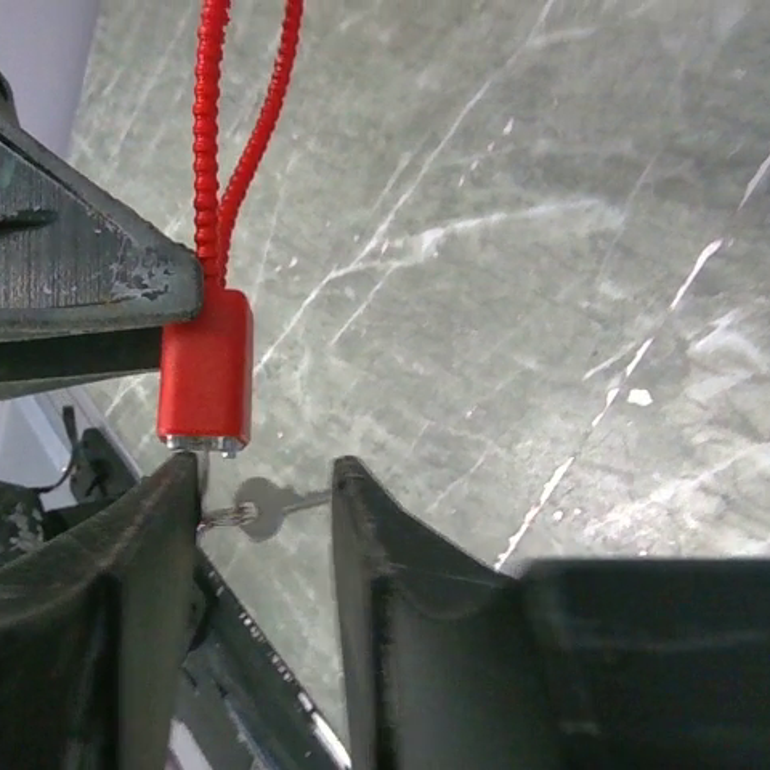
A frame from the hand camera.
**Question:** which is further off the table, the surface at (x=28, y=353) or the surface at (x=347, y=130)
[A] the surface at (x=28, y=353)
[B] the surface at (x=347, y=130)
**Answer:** A

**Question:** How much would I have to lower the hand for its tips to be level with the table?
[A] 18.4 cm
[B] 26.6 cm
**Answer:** A

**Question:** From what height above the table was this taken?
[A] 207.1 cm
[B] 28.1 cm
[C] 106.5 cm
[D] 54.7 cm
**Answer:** B

